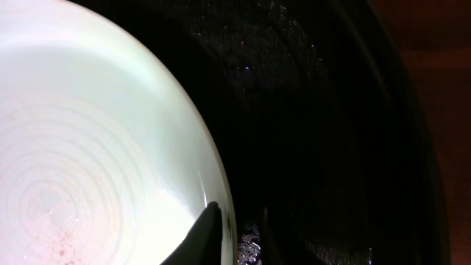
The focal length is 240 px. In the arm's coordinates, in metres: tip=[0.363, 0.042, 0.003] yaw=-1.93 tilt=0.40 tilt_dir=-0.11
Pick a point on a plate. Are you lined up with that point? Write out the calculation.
Plate: pixel (87, 132)
Going straight down, the gripper lands at: (235, 209)
Offset right in the picture ≈ -0.070 m
Offset up in the picture ≈ 0.033 m
Picture right, in the arm's axes = (cos(yaw), sin(yaw)) = (cos(-1.93), sin(-1.93)) = (-0.352, -0.936)
Picture up, in the arm's axes = (-sin(yaw), cos(yaw)) = (0.936, -0.352)
Move = offset right × picture right + offset up × picture up = -0.070 × (-0.352, -0.936) + 0.033 × (0.936, -0.352) = (0.056, 0.054) m
New position = tip + move = (0.363, 0.042) + (0.056, 0.054) = (0.419, 0.096) m
Length of the move = √(0.056² + 0.054²) = 0.078 m
Lined up (within 0.02 m)? 0.078 ≥ 0.02, so no
